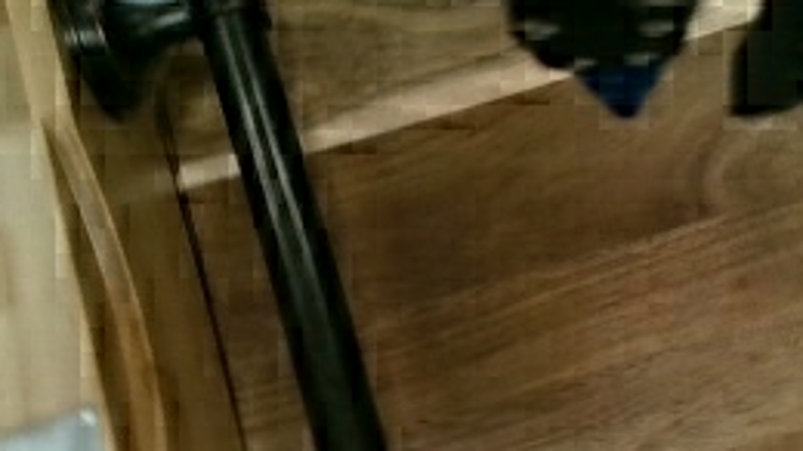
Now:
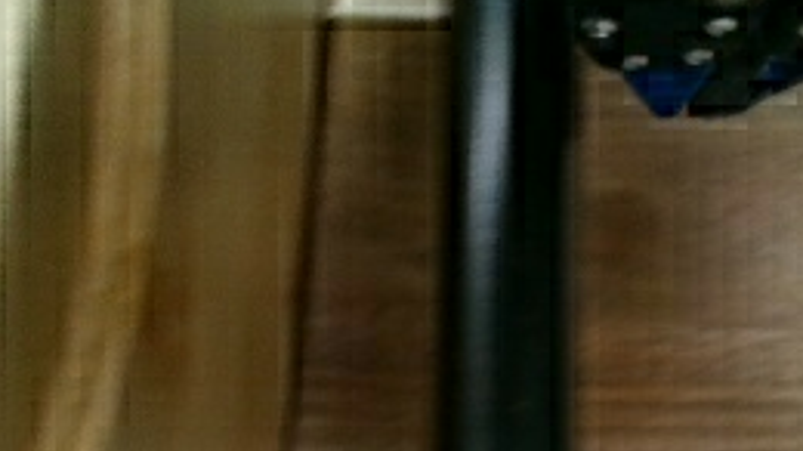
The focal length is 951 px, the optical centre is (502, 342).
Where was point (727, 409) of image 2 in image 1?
[464, 335]
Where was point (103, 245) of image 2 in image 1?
[133, 368]
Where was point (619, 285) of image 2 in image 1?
[388, 290]
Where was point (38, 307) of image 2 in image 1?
[121, 402]
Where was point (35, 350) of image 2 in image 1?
[127, 419]
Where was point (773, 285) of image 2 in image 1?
[468, 262]
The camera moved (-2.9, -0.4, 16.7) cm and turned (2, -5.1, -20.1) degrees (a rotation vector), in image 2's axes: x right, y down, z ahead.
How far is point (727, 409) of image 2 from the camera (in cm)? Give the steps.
Same point in image 1: (464, 335)
Lens distortion: small
Without the rotation = (464, 335) rotated by (-2, 5.1, 20.1) degrees = (546, 370)
Shift in x = 546 − 727 = -181 px
Pixels from centre = 546 − 502 = 44 px
Depth = (focal length × move right − pixels from centre × move ahead) ÷ shift = (951 × (-2.9) − 44 × 16.7) ÷ (-181) = (-2757.9 − 734.8) ÷ (-181) = -3492.7 ÷ (-181) = 19.3 cm
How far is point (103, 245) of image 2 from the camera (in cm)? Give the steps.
Same point in image 1: (133, 368)
Lens distortion: small
Without the rotation = (133, 368) rotated by (-2, 5.1, 20.1) degrees = (233, 289)
Shift in x = 233 − 103 = 130 px
Pixels from centre = 233 − 502 = -269 px
Depth = (focal length × move right − pixels from centre × move ahead) ÷ shift = (951 × (-2.9) − (-269) × 16.7) ÷ 130 = (-2757.9 − (-4492.3)) ÷ 130 = 1734.4 ÷ 130 = 13.3 cm
